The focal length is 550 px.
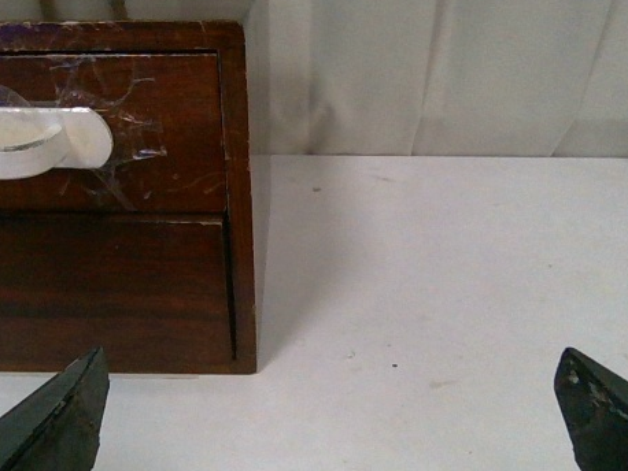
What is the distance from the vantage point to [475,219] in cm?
54.0

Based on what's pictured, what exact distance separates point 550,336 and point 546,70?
328 mm

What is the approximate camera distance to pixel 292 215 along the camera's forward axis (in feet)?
1.762

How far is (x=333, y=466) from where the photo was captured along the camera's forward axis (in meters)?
0.298

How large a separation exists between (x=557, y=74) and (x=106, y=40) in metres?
0.516

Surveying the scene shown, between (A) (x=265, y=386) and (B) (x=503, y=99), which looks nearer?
(A) (x=265, y=386)

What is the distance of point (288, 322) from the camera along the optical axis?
0.400 m

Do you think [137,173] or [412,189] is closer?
[137,173]

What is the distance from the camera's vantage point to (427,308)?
42.3 centimetres

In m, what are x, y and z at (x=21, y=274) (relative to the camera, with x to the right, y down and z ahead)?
(-0.163, 0.022, 0.293)

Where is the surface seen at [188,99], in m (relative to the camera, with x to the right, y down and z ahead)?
(-0.058, -0.063, 0.249)

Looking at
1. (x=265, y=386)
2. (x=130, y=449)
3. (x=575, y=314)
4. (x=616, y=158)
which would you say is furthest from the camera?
(x=616, y=158)

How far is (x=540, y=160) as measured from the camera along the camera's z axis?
0.660 meters

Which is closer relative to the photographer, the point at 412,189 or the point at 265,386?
the point at 265,386

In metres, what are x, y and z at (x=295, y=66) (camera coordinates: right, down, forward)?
(-0.021, -0.183, 0.590)

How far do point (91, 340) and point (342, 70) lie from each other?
400mm

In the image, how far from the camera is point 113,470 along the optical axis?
28.6 centimetres

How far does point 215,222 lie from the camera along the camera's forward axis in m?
0.277

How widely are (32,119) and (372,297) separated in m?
0.277

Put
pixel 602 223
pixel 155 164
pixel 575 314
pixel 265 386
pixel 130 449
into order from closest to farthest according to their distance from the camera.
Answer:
1. pixel 155 164
2. pixel 130 449
3. pixel 265 386
4. pixel 575 314
5. pixel 602 223

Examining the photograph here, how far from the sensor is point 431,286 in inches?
17.59

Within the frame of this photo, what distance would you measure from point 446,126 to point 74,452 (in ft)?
1.994

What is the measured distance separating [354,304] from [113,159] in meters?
0.225
